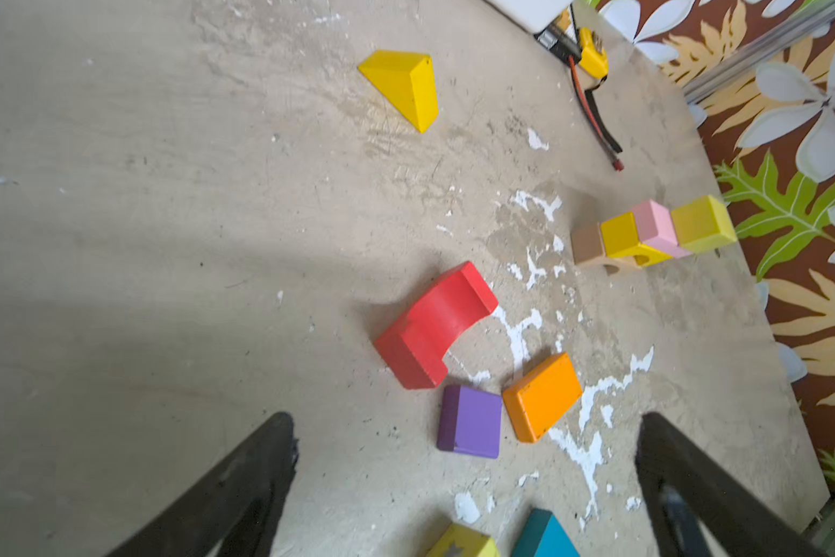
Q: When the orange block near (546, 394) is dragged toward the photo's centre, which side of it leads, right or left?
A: left
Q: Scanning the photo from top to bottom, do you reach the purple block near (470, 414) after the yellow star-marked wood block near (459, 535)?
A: no
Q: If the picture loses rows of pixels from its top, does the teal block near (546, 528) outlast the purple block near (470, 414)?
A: yes
